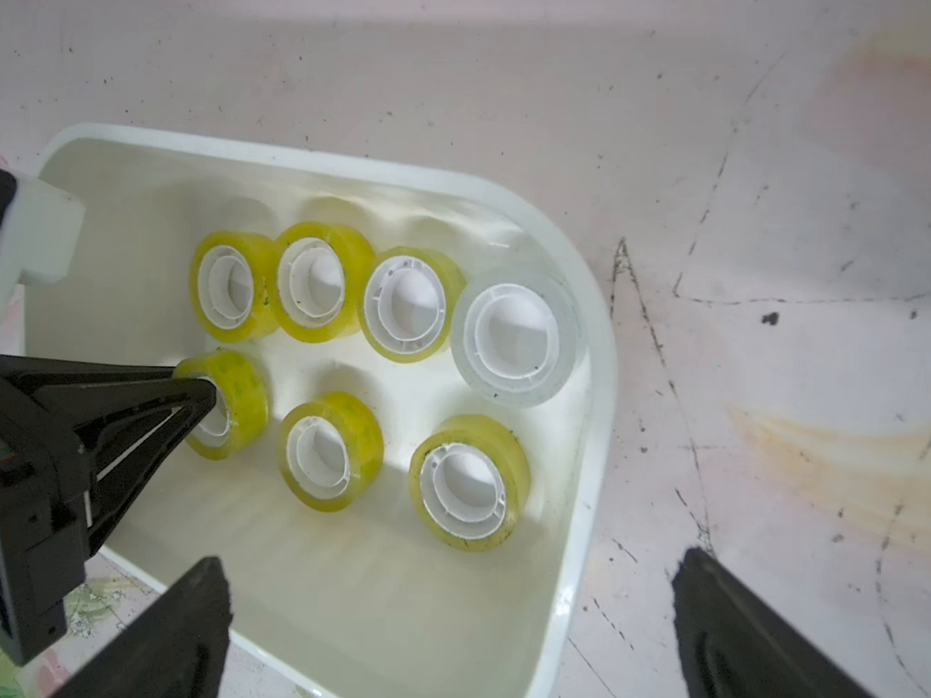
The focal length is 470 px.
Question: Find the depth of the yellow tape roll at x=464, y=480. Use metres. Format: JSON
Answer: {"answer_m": 0.202}

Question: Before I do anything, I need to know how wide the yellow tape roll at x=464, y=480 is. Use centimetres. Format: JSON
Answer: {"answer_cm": 4.9}

